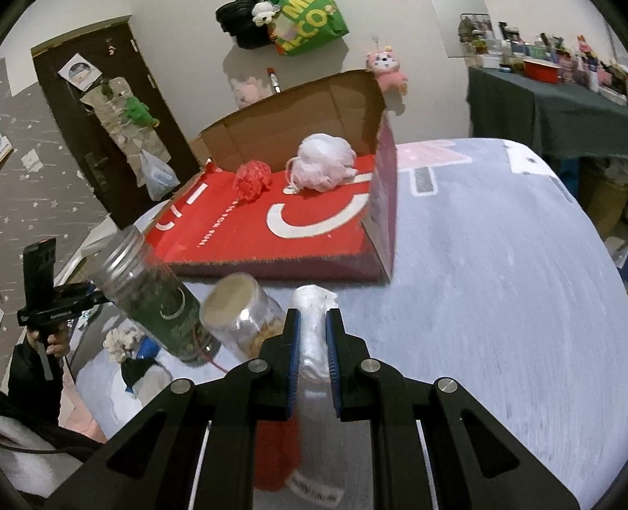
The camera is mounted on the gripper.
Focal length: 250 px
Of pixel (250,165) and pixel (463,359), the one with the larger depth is pixel (250,165).
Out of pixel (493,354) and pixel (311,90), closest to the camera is pixel (493,354).
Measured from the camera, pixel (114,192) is 103.8 cm away.
